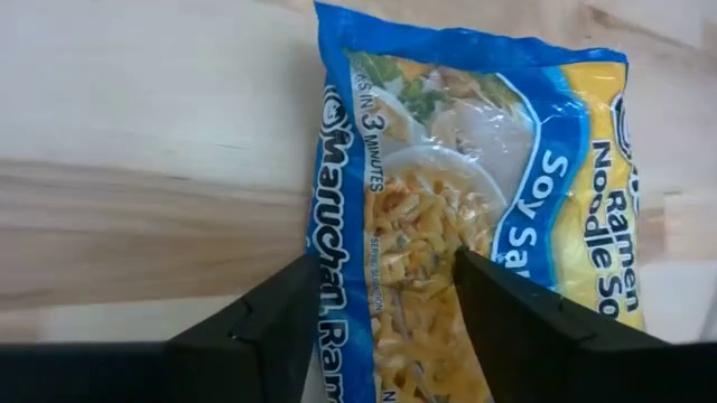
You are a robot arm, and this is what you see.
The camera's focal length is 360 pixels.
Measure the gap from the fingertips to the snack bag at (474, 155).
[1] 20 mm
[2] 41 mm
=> [2]
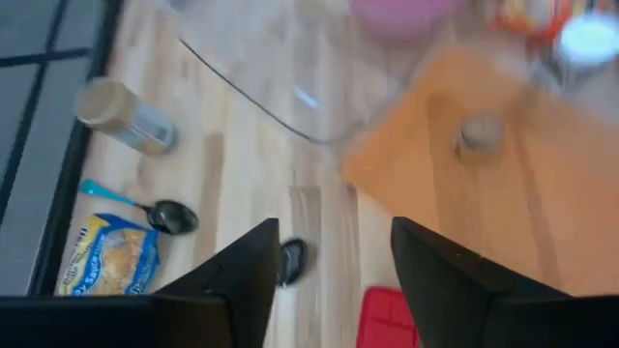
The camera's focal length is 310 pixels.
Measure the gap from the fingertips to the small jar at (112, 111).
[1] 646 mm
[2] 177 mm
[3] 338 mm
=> [3]
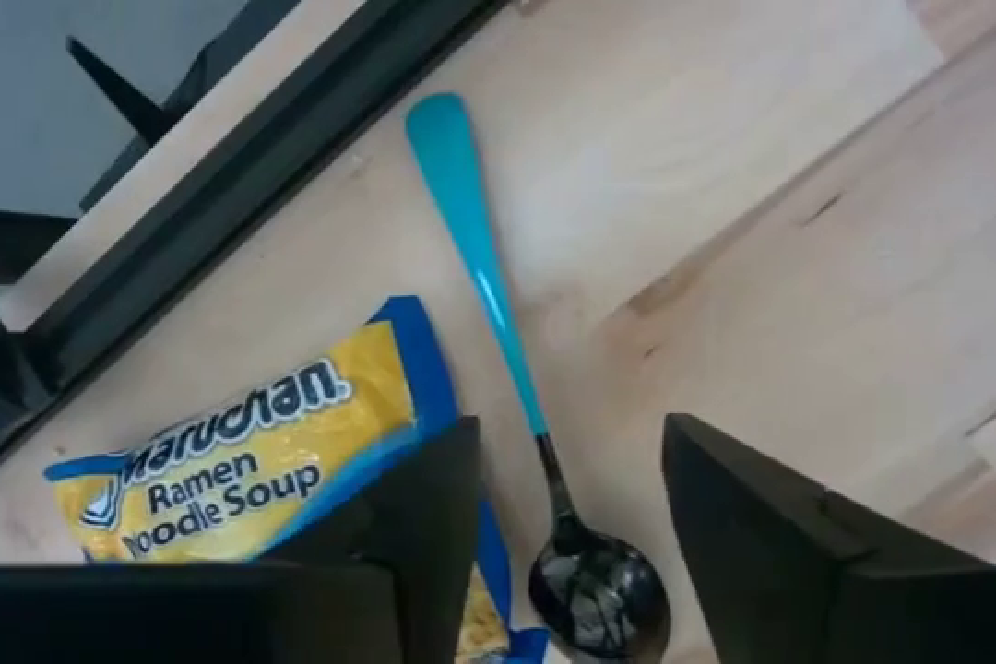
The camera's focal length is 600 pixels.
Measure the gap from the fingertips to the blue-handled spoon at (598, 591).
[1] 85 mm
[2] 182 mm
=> [1]
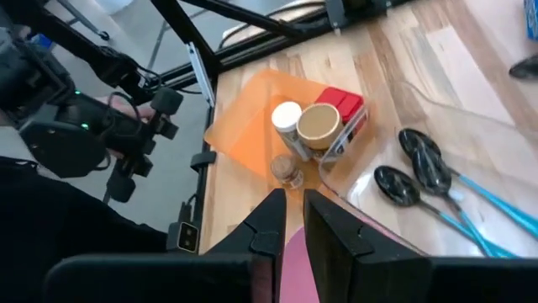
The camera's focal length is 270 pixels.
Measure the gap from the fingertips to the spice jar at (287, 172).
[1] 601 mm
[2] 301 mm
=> [2]
